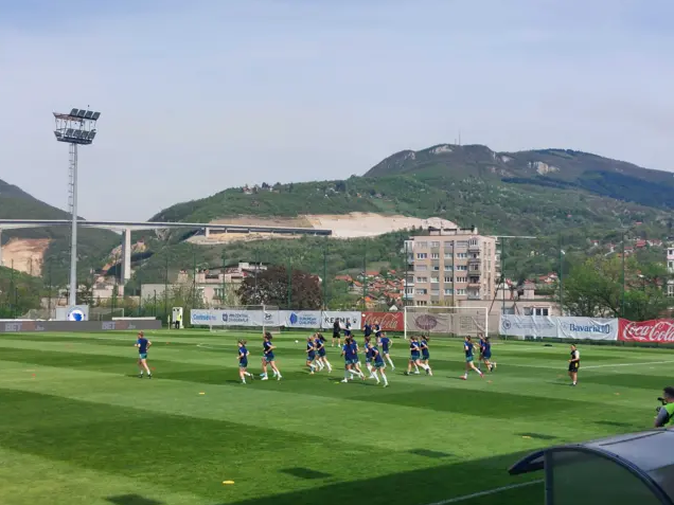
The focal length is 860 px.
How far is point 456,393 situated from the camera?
29.5 metres

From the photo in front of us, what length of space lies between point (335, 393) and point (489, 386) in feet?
20.1

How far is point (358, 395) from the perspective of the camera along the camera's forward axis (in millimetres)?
28857

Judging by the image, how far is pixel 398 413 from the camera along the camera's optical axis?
80.2 feet

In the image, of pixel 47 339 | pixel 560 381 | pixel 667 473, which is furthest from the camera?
pixel 47 339

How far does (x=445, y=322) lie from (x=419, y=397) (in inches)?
1746

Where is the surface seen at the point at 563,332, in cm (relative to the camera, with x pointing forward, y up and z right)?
(6670, -622, 1745)

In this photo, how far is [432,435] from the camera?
2053cm

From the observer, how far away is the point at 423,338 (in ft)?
120

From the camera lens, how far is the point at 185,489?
1486 cm

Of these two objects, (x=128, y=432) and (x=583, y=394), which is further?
(x=583, y=394)

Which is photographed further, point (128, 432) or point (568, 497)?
point (128, 432)

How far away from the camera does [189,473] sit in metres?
16.1

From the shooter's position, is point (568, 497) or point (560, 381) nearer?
point (568, 497)

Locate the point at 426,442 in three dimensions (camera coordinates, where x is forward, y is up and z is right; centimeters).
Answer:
(1969, -432, 204)

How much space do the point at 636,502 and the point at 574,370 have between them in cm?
2724

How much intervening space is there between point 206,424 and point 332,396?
23.1 feet

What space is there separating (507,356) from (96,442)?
3414cm

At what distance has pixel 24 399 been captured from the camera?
89.8 ft

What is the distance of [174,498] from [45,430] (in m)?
8.30

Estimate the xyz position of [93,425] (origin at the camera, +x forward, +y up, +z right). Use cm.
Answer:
(2207, -441, -621)

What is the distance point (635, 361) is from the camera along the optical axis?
47454 mm

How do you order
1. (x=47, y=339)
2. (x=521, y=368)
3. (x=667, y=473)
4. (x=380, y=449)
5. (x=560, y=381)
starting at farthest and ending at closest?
1. (x=47, y=339)
2. (x=521, y=368)
3. (x=560, y=381)
4. (x=380, y=449)
5. (x=667, y=473)
